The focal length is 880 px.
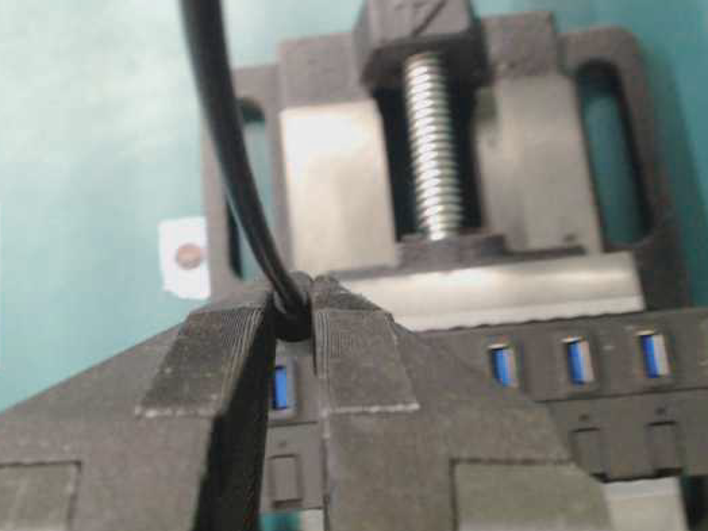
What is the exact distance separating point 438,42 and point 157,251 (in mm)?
123

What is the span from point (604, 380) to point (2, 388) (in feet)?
0.663

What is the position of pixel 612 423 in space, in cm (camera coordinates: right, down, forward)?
(7.0, 4.3, 23.9)

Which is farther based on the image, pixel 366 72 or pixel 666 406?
pixel 366 72

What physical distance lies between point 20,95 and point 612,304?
231 millimetres

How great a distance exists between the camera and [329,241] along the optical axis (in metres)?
0.284

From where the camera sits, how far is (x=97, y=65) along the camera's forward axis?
0.336 meters

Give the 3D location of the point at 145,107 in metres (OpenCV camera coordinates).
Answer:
(-0.079, -0.060, 0.331)

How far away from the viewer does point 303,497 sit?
9.29 inches

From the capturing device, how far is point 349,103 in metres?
0.297

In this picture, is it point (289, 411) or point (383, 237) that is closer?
point (289, 411)

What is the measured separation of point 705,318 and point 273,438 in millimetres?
125

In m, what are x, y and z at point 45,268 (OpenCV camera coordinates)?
(-0.112, 0.001, 0.316)

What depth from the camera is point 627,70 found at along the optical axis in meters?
0.318

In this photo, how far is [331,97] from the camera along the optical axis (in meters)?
0.300

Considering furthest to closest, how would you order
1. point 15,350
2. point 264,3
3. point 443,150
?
point 264,3 → point 15,350 → point 443,150

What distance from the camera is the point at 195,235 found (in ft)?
1.040

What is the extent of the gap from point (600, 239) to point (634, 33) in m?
0.095

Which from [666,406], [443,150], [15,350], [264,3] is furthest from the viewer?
[264,3]

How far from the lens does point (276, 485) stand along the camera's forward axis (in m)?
0.236

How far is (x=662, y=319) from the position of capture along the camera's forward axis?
24.8 cm
